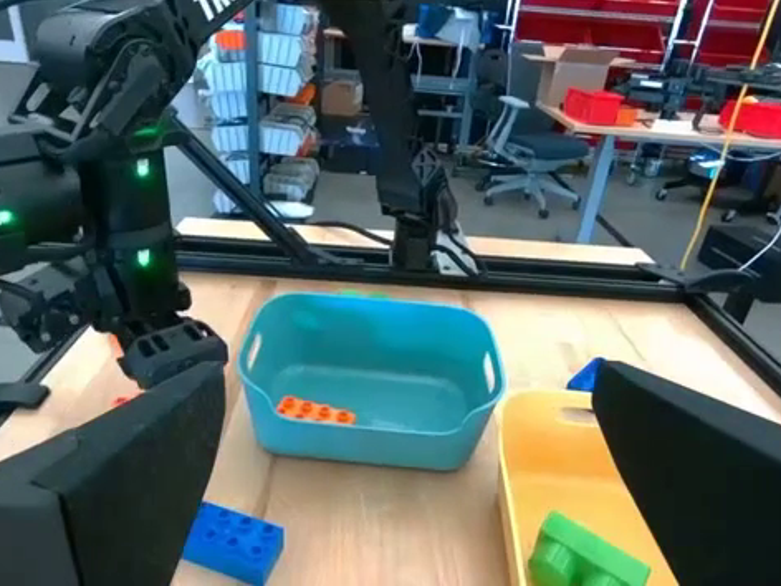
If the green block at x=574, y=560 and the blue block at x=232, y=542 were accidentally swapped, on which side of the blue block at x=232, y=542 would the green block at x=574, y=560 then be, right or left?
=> left
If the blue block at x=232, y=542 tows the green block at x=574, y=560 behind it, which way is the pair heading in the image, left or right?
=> left
